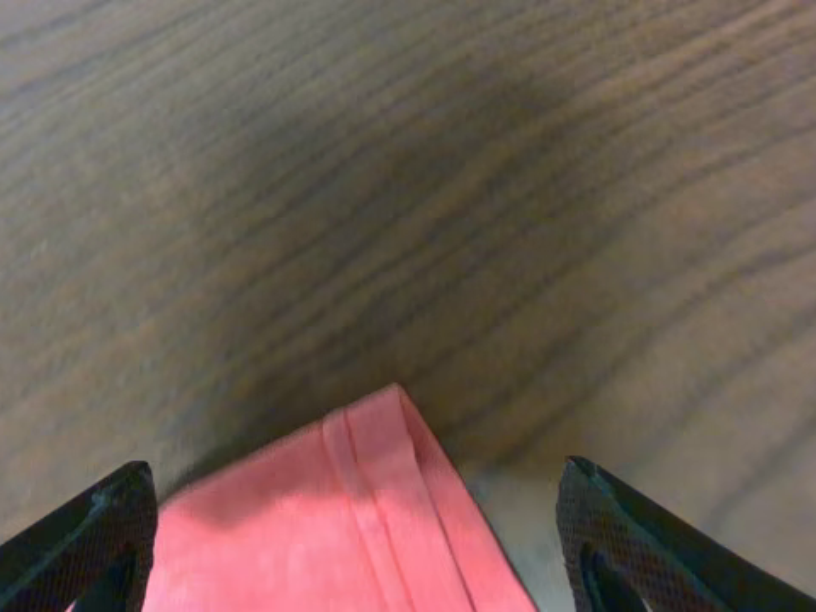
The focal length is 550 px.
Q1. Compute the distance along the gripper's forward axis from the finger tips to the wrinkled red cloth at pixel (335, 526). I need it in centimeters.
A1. ~2.3 centimeters

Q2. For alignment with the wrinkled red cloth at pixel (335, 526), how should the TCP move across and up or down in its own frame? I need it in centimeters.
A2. 0.4 centimeters left and 2.9 centimeters down

